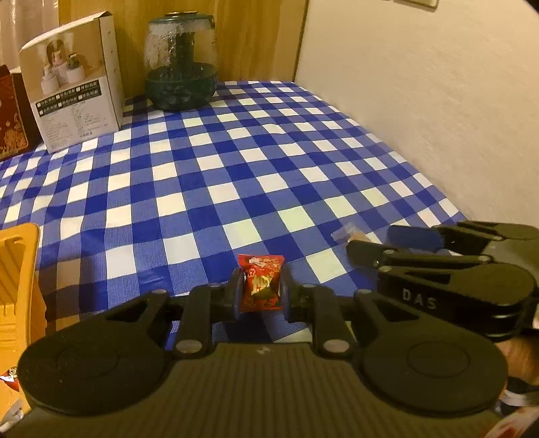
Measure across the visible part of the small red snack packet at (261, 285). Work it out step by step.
Actual span ≈ 3.5 cm
Edges: (261, 255), (261, 311)
Apparent span = 311 - 255 = 56 px
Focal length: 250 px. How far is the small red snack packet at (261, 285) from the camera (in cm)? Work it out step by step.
Distance from the camera = focal length · actual span / apparent span = 250 · 3.5 / 56 = 15.6 cm
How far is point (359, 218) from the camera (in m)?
0.246
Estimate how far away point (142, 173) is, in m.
0.259
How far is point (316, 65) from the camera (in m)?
0.467
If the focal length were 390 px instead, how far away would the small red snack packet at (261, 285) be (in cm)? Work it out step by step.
Distance from the camera = focal length · actual span / apparent span = 390 · 3.5 / 56 = 24.4 cm
